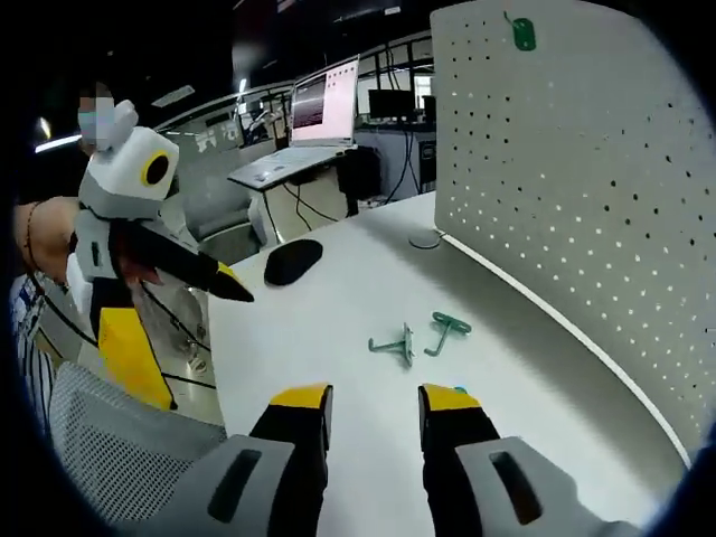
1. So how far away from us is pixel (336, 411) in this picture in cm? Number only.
18.3
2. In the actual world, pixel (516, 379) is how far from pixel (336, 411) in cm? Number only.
17.3
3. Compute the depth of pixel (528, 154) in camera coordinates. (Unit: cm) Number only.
18.8
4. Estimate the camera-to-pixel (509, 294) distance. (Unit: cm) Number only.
26.9
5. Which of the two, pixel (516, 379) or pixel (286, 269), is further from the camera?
pixel (286, 269)
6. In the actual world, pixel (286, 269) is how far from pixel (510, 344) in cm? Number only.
30.0
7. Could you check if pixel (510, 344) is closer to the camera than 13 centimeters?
no
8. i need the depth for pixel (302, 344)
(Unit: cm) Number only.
24.3
